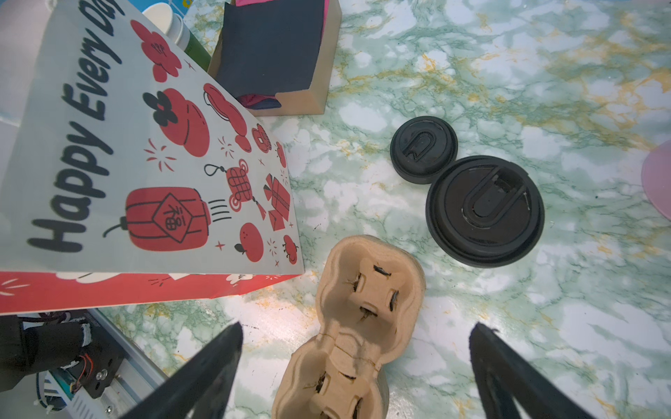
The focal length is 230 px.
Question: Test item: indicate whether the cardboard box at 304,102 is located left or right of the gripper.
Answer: Horizontally, the cardboard box at 304,102 is offset from the gripper to the left.

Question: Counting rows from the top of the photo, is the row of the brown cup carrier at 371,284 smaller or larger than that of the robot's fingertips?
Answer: The row number is smaller for the brown cup carrier at 371,284.

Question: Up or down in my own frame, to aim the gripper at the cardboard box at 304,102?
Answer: To aim directly at the cardboard box at 304,102, the end effector must shift, in its own frame, up.

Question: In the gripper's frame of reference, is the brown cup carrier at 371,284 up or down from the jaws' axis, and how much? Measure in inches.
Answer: The TCP, moving up or down in the gripper's frame to center on the brown cup carrier at 371,284, needs to go 4.4 in down.

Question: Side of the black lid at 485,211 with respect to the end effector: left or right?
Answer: In the photo, the black lid at 485,211 is found to the right of the gripper.

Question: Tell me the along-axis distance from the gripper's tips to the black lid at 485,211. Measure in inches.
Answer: Along the tool axis, the black lid at 485,211 sits beyond the tool tip by 3.9 in.

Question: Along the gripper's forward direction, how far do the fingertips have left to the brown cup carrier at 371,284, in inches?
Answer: The axial distance from the jaws to the brown cup carrier at 371,284 is 5.7 in.

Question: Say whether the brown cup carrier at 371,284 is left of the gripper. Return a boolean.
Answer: false

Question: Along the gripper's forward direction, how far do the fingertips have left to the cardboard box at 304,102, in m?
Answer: Along the gripper's pointing direction, the cardboard box at 304,102 lies ahead of the fingertips by 0.336 m.

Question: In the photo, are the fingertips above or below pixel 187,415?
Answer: The fingertips appear above pixel 187,415 in the photo.

